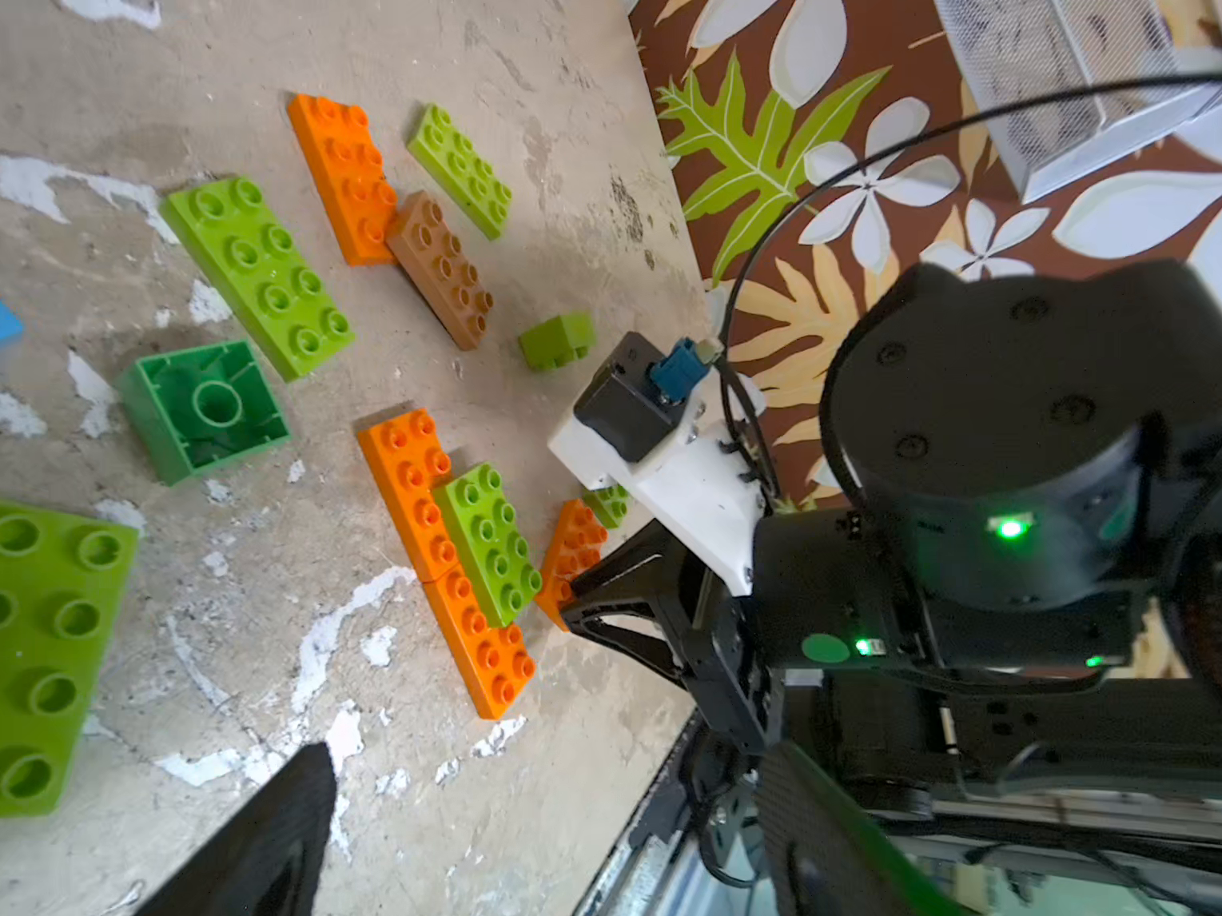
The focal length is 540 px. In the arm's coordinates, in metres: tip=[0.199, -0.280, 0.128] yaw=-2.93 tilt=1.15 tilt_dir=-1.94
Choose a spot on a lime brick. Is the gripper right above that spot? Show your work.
Lime brick: at (236, 241)
Going straight down, the gripper lands at: (254, 750)
Error right in the picture ≈ -0.044 m
Error up in the picture ≈ 0.146 m
Picture right, in the arm's axes = (cos(yaw), sin(yaw)) = (cos(-2.93), sin(-2.93)) = (-0.978, -0.210)
Picture up, in the arm's axes = (-sin(yaw), cos(yaw)) = (0.210, -0.978)
Move = error right × picture right + error up × picture up = -0.044 × (-0.978, -0.210) + 0.146 × (0.210, -0.978) = (0.074, -0.134) m
Goal = tip + move = (0.199, -0.280) + (0.074, -0.134) = (0.273, -0.414) m
Distance to move = √(0.074² + (-0.134)²) = 0.153 m
Lined up (within 0.02 m)? 0.153 ≥ 0.02, so no
